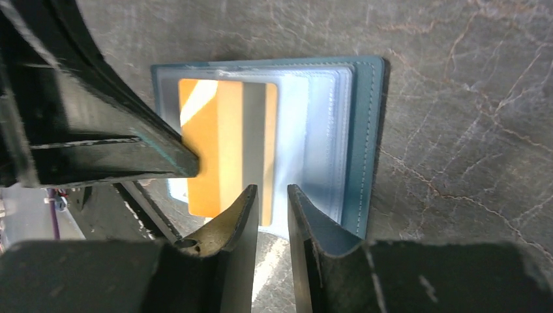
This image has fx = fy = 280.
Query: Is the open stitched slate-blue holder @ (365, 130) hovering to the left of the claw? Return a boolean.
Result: False
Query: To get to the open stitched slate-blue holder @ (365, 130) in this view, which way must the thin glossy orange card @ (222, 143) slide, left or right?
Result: Right
